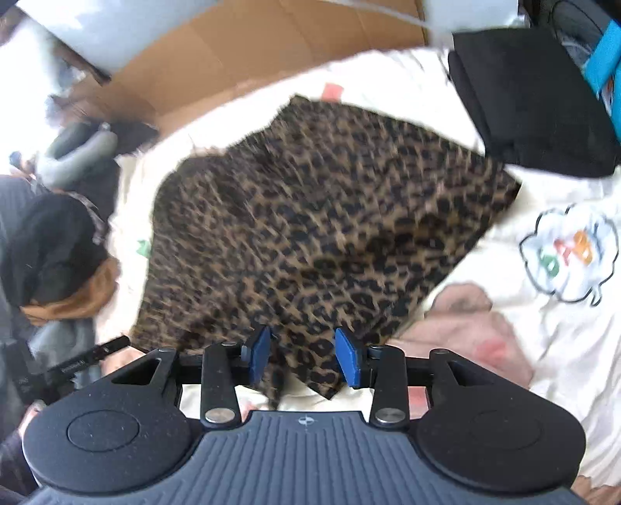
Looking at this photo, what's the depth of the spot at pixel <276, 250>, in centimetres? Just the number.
36.7
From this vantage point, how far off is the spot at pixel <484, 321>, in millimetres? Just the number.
262
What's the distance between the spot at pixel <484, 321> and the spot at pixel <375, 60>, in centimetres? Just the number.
45.7
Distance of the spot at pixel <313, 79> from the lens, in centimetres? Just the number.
47.2
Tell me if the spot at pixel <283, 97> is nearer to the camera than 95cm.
Yes
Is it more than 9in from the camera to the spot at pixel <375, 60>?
Yes
